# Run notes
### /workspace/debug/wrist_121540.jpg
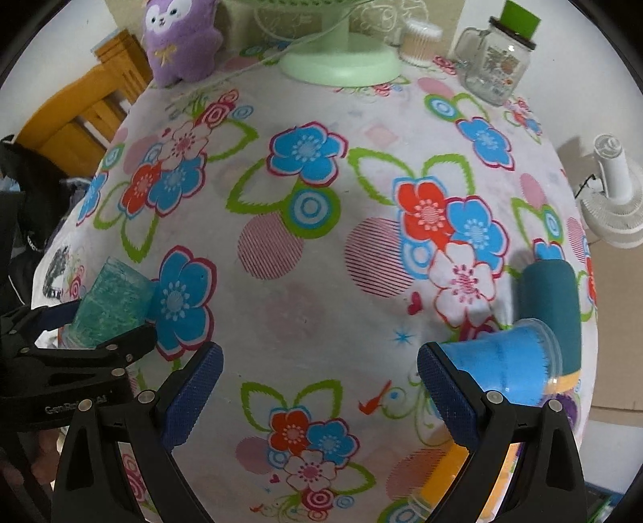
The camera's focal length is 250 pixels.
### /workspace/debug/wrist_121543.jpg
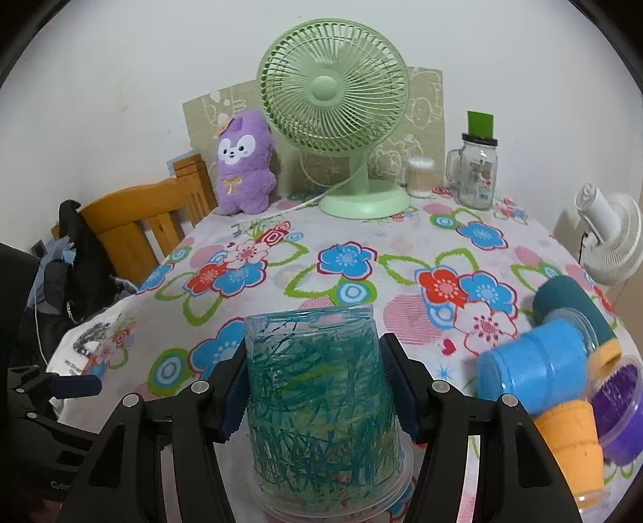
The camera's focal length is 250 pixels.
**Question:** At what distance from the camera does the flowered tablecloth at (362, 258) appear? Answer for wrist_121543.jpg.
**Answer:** 30.5 centimetres

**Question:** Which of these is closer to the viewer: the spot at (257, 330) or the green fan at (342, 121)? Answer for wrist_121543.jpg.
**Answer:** The spot at (257, 330)

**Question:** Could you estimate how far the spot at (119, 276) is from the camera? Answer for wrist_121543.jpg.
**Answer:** 72.8 centimetres

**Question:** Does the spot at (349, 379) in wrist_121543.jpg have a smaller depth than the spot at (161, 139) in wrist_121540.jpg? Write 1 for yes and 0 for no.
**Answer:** 1

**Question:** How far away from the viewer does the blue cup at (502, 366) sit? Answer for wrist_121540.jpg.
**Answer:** 11.0 centimetres

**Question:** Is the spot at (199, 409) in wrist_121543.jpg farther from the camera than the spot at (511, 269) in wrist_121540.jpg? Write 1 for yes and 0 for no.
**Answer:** 0

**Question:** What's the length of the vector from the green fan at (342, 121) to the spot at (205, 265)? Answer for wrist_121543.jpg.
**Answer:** 28.3 centimetres

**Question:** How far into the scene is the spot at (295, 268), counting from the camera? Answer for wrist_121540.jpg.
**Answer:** 18.6 centimetres

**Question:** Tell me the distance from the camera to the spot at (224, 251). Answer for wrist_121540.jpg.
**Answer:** 19.1 centimetres

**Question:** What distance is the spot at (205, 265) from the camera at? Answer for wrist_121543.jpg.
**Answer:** 34.5 centimetres

